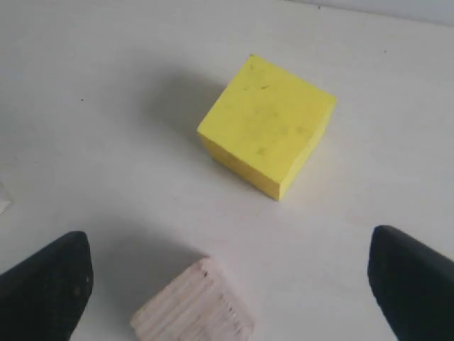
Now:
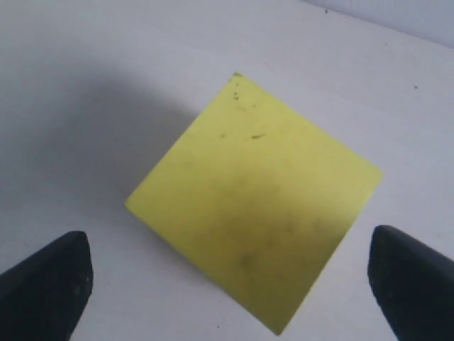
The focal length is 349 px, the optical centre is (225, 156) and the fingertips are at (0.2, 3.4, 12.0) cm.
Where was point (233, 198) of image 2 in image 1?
[253, 121]
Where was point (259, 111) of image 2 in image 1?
[265, 73]
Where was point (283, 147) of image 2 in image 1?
[279, 91]
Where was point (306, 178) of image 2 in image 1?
[292, 106]
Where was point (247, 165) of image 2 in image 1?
[260, 103]
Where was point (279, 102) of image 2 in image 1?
[276, 67]
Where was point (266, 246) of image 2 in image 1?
[271, 142]
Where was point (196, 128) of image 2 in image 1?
[231, 86]
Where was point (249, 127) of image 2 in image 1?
[260, 83]
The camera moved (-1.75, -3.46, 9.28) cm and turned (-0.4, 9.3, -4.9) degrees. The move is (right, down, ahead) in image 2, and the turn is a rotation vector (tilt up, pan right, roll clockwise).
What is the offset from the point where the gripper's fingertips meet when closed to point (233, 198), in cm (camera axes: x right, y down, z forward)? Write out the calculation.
Match in image 1: (253, 121)
Lens distortion: small
Corrected for the turn = (253, 121) rotated by (0.4, -9.3, 4.9) degrees = (199, 119)
Shift in y = 119 - 198 = -79 px
Pixels from centre = 119 - 156 = -37 px
Depth = (focal length * move down - pixels from centre * move ahead) / shift = (349 * (-3.46) - (-37) * 9.28) / (-79) = (-1207.54 - (-343.36)) / (-79) = -864.18 / (-79) = 10.9 cm
Right of the camera = (x - centre x) * depth / focal length = (233 - 225) * 10.9 / 349 = 0.2 cm
Down from the camera = (y - centre y) * depth / focal length = (198 - 156) * 10.9 / 349 = 1.3 cm
From the fingertips = (right, down, depth) - fingertips = (0.2, 1.3, 10.9) - (0.2, 3.4, 12.0) = (0.0, -2.1, -1.1) cm
Between the fingers? no
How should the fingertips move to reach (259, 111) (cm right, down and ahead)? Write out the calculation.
Match in image 1: (265, 73)
Lens distortion: small
Corrected for the turn = (265, 73) rotated by (0.4, -9.3, 4.9) degrees = (215, 72)
Shift in x = 215 - 259 = -44 px
Pixels from centre = 215 - 225 = -10 px
Depth = (focal length * move right - pixels from centre * move ahead) / shift = (349 * (-1.75) - (-10) * 9.28) / (-44) = (-610.75 - (-92.8)) / (-44) = -517.95 / (-44) = 11.8 cm
Right of the camera = (x - centre x) * depth / focal length = (259 - 225) * 11.8 / 349 = 1.1 cm
Down from the camera = (y - centre y) * depth / focal length = (111 - 156) * 11.8 / 349 = -1.5 cm
From the fingertips = (right, down, depth) - fingertips = (1.1, -1.5, 11.8) - (0.2, 3.4, 12.0) = (0.9, -4.9, -0.2) cm
Between the fingers? no
